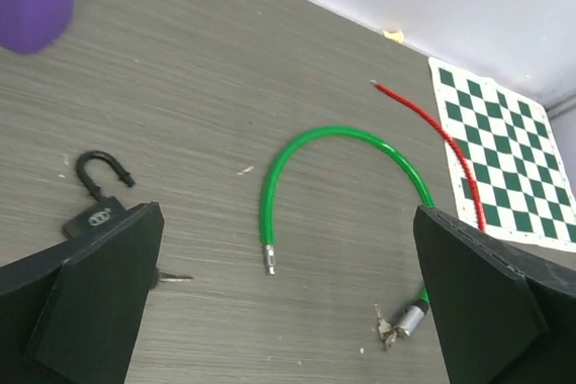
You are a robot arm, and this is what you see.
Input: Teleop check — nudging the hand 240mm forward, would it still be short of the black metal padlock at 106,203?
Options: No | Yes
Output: No
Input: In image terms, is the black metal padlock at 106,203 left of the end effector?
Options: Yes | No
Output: Yes
